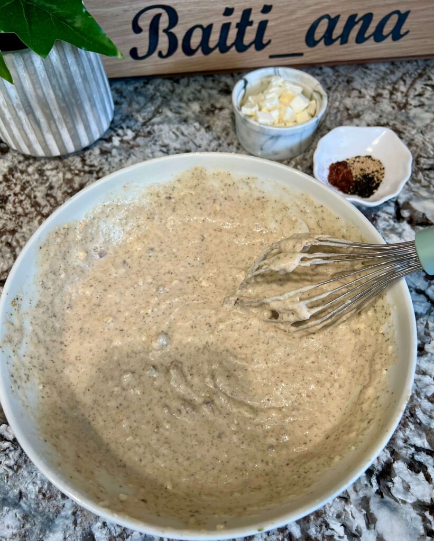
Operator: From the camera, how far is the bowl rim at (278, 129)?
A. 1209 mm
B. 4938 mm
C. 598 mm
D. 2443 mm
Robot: C
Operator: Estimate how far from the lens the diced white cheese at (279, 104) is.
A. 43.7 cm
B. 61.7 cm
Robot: B
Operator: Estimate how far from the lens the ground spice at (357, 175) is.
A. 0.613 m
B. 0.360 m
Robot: A
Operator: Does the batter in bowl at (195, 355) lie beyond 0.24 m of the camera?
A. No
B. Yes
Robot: B
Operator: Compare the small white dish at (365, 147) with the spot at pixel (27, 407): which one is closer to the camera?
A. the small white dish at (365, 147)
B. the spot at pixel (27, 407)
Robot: B
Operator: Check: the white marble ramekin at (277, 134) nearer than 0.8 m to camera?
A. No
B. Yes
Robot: B
